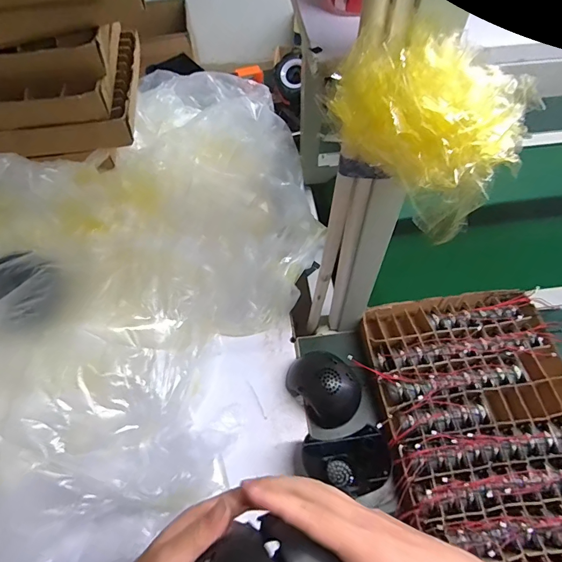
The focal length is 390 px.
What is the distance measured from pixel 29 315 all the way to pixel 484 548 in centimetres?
70.3

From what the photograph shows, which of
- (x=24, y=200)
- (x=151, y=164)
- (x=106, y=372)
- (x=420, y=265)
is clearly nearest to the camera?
(x=106, y=372)

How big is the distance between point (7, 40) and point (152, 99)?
0.39 m

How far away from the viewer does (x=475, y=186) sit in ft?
0.91

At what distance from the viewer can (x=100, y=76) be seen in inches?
24.52

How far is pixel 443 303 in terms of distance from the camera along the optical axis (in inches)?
28.98

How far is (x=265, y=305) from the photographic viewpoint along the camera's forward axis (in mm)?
712

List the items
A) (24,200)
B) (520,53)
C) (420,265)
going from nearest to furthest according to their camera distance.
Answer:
(520,53) < (24,200) < (420,265)

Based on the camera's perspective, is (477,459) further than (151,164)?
No

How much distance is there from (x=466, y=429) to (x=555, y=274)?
2.014 ft

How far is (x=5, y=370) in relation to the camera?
54.3cm

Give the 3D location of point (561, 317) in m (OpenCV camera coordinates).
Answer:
(0.548, 0.071, 0.769)

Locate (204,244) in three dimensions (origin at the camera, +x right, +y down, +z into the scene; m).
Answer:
(-0.138, -0.067, 0.715)

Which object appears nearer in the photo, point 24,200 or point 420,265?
point 24,200

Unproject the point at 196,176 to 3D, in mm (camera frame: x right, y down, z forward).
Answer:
(-165, -205, 774)

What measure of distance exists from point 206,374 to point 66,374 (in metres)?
0.26

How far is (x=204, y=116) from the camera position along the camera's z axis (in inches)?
32.62

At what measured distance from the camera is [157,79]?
0.99 meters

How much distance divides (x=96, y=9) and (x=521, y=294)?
845mm

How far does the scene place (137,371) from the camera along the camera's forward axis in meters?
0.54

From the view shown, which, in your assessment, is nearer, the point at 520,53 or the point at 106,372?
the point at 520,53

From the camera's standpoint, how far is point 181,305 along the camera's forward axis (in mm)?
602

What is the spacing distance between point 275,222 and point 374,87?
52.0cm
